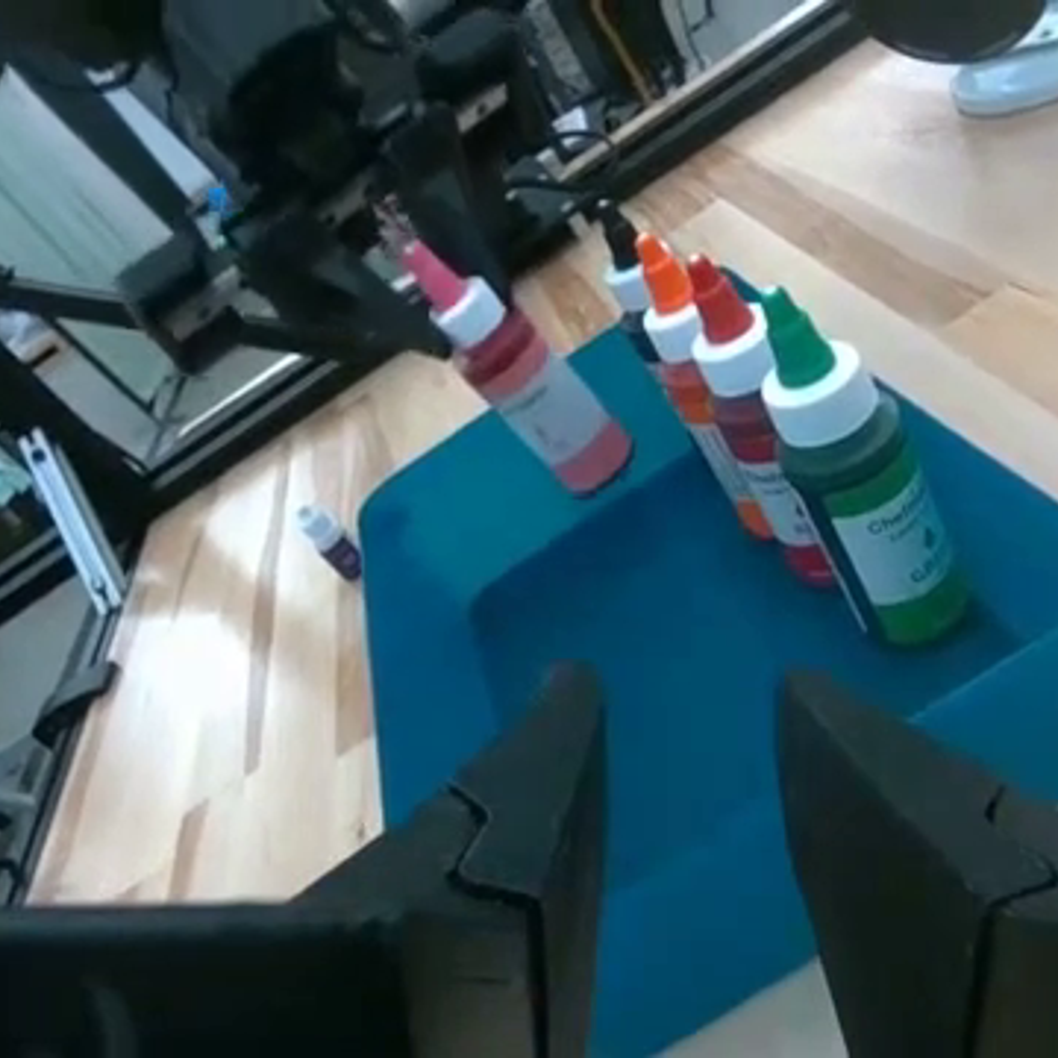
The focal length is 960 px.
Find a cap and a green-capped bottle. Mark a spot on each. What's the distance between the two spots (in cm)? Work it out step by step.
Cap: pixel (821, 398), depth ≈ 24.0 cm
Green-capped bottle: pixel (847, 456), depth ≈ 24.7 cm
Difference in the image plane ≈ 1.7 cm
Depth difference = 24.7 - 24.0 = 0.7 cm
Total distance = sqrt(difference in the image plane^2 + depth difference^2) = sqrt(1.7^2 + 0.7^2) = 1.8 cm
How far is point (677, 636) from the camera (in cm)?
35.6
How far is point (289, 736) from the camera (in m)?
0.442
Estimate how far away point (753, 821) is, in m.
0.201
